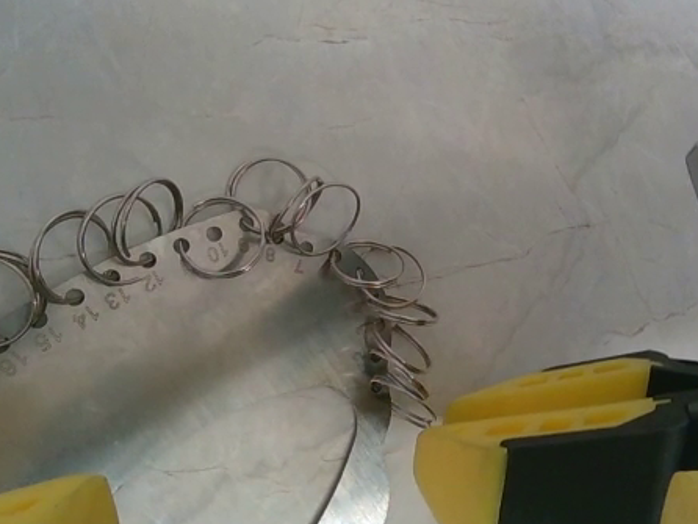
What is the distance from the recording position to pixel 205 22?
0.582 feet

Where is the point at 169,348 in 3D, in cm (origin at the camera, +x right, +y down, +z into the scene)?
(-4.7, 2.3, 16.5)

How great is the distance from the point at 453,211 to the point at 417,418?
0.072 metres

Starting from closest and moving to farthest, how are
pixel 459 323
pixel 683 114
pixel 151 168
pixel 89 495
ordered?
pixel 89 495
pixel 151 168
pixel 459 323
pixel 683 114

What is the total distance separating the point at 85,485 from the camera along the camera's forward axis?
0.288ft

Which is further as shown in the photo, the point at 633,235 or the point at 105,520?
the point at 633,235

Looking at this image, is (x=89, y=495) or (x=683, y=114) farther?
(x=683, y=114)

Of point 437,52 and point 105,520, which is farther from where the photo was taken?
point 437,52

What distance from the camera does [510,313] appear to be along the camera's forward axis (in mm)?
223

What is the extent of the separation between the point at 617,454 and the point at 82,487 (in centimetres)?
9.6

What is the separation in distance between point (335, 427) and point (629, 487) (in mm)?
92

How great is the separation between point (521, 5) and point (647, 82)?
0.079m

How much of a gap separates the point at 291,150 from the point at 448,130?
6.1 centimetres

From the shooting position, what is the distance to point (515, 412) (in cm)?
17.8

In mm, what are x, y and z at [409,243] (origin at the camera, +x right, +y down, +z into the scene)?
(20, -6, 205)

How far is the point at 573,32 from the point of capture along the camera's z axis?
251 mm

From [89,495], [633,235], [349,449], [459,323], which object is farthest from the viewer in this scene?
[633,235]

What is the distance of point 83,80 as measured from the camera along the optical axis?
6.34 inches

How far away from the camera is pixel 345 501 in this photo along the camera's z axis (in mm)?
186

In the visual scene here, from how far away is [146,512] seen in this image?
160 mm

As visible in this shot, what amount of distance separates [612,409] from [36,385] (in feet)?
0.449

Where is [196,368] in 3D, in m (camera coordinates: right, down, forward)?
(-0.041, 0.029, 0.168)

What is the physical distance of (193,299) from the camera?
0.169 meters
